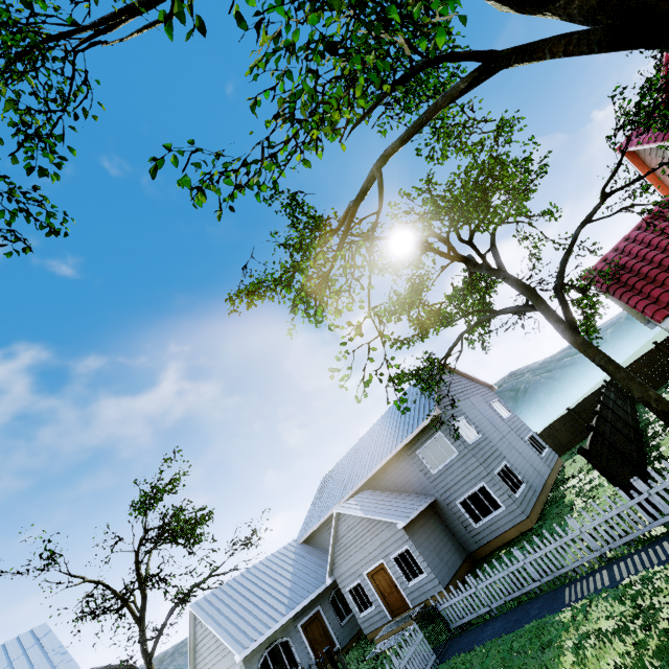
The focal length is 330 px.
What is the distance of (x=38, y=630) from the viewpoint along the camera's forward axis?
618 inches

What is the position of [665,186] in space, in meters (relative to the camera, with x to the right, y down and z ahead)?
(15.80, -7.06, 15.98)

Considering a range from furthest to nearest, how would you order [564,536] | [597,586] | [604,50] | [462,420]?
[462,420], [564,536], [597,586], [604,50]

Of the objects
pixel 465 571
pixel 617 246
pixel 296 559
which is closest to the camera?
pixel 617 246

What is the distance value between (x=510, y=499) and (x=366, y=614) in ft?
31.0

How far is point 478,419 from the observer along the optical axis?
20062 mm

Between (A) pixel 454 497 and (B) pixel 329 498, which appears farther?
(B) pixel 329 498

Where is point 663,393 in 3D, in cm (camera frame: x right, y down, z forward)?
(1912, 343, 1945)

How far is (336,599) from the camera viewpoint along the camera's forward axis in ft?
65.1

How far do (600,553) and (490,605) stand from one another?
12.9ft

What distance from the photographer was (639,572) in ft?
24.0

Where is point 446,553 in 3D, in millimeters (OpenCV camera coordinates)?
(5380, 10485, 16016)

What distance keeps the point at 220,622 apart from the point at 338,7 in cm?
2342

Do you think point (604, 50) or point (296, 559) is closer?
point (604, 50)

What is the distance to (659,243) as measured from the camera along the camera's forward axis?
1311 centimetres

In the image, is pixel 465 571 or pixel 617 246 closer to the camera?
pixel 617 246

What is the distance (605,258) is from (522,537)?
13.1 metres

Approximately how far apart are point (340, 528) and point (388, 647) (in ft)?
17.4

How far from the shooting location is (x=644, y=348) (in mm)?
59656

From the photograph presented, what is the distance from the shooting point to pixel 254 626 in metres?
16.7

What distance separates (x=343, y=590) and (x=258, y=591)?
5.07m

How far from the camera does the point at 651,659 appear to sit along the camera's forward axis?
551 cm

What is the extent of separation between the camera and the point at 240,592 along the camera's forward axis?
19.2m
